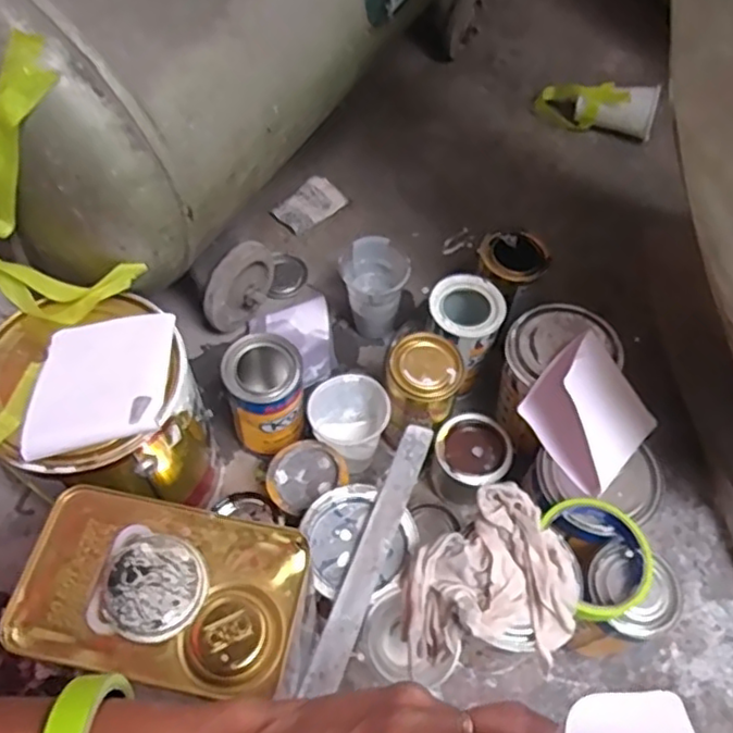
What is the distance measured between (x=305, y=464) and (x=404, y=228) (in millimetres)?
398

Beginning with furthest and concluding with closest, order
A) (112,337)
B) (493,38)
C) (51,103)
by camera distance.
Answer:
(493,38) → (112,337) → (51,103)

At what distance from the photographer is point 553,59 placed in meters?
1.14

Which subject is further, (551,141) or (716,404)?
(551,141)

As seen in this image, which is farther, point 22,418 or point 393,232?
point 393,232

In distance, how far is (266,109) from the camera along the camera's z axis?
57.4cm

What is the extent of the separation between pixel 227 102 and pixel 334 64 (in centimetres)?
15.1

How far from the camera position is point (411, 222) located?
928 millimetres

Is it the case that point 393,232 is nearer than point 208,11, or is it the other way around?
point 208,11

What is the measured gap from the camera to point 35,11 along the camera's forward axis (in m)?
0.43

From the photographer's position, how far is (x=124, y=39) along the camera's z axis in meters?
0.47

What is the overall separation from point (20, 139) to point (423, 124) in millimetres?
661

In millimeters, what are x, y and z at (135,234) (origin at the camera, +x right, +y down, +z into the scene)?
(-175, -100, 521)

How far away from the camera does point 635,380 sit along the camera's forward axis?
2.668 feet

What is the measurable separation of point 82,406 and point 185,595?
18.9 centimetres

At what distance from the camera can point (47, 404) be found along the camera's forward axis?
52.5 centimetres

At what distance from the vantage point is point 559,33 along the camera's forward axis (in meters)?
1.18

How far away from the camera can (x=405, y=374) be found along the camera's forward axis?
0.64 metres

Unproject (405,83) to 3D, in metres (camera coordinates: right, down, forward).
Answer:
(0.059, -0.430, 1.042)

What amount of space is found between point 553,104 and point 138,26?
0.75 m

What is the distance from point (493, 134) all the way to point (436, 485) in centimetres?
56.8

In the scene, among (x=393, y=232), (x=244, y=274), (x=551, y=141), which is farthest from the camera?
(x=551, y=141)

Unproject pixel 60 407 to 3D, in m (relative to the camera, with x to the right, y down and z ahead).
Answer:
(-0.233, 0.031, 0.523)
